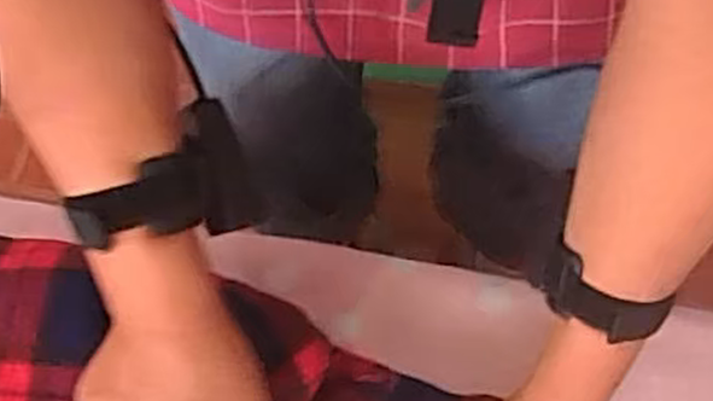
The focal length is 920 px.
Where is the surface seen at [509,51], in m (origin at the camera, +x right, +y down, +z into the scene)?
(0.106, -0.102, 0.648)

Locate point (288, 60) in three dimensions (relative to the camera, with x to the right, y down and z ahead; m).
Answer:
(-0.050, -0.103, 0.705)

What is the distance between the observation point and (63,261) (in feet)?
1.822

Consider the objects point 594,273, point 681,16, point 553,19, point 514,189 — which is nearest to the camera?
point 681,16

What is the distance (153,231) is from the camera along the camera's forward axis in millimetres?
434

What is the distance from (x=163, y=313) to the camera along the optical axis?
1.450 feet

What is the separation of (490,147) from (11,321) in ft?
1.479

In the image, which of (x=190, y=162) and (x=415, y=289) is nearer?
(x=190, y=162)

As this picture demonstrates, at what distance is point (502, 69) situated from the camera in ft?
2.187

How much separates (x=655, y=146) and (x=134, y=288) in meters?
0.245

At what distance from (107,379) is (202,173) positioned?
0.113m

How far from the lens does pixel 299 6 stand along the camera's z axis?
25.70 inches

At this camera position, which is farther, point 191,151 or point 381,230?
point 381,230

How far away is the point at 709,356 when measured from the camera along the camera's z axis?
1.970 ft

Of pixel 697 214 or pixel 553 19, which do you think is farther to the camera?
pixel 553 19

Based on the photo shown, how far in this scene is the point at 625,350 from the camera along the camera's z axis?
45.2 centimetres

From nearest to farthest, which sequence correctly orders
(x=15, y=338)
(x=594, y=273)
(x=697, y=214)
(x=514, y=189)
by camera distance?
(x=697, y=214) < (x=594, y=273) < (x=15, y=338) < (x=514, y=189)

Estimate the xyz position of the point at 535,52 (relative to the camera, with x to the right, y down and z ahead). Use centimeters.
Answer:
(12.4, -10.1, 64.6)

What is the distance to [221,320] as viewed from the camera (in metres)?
0.458

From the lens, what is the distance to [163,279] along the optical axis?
0.439 metres

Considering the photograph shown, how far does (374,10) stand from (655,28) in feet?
1.010

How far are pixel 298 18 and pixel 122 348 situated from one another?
295mm

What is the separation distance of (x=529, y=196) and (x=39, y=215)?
0.394 metres
